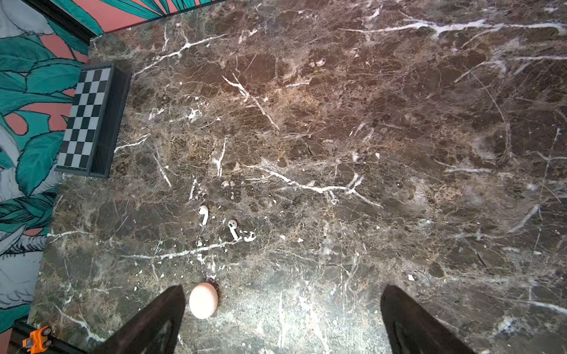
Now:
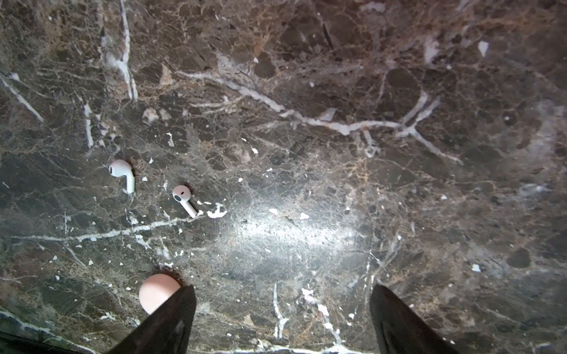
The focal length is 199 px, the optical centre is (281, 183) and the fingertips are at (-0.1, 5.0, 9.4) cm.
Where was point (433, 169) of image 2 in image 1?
[368, 211]
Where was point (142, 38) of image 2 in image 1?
[229, 152]
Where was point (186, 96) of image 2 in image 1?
[244, 175]
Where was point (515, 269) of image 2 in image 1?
[436, 278]
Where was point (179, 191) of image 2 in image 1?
[231, 222]
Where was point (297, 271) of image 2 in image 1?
[296, 281]
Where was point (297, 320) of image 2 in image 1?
[295, 328]
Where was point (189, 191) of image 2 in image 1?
[236, 223]
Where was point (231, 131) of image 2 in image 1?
[264, 191]
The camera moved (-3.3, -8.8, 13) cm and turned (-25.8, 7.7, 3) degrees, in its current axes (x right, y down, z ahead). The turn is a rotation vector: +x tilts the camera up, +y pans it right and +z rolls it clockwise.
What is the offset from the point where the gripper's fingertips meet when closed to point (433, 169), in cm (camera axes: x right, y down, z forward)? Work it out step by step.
Same point in image 1: (368, 211)
Lens distortion: small
Corrected for the turn = (368, 211) rotated by (25.8, -7.7, -3) degrees = (339, 116)
Parallax in x = 339 - 433 = -94 px
Pixels from centre = 339 - 281 = 58 px
Depth = (focal length * move right - pixels from centre * move ahead) / parallax = (199 * (-3.3) - 58 * 13) / (-94) = (-656.7 - 754) / (-94) = -1410.7 / (-94) = 15.0 cm
Right of the camera = (x - centre x) * depth / focal length = (433 - 281) * 15.0 / 199 = 11.5 cm
Down from the camera = (y - centre y) * depth / focal length = (169 - 183) * 15.0 / 199 = -1.1 cm
From the fingertips = (right, down, depth) - fingertips = (11.5, -1.1, 15.0) - (-0.1, 5.0, 9.4) = (11.6, -6.1, 5.6) cm
Between the fingers? no
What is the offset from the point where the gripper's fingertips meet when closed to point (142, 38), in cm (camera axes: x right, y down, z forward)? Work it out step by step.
Same point in image 1: (229, 152)
Lens distortion: small
Corrected for the turn = (229, 152) rotated by (25.8, -7.7, -3) degrees = (180, 45)
Parallax in x = 180 - 142 = 38 px
Pixels from centre = 180 - 281 = -101 px
Depth = (focal length * move right - pixels from centre * move ahead) / parallax = (199 * (-3.3) - (-101) * 13) / 38 = (-656.7 - (-1313)) / 38 = 656.3 / 38 = 17.3 cm
Right of the camera: about -12.1 cm
Down from the camera: about -11.9 cm
From the fingertips = (right, down, depth) - fingertips = (-12.1, -11.9, 17.3) - (-0.1, 5.0, 9.4) = (-12.0, -16.9, 7.9) cm
Between the fingers? no
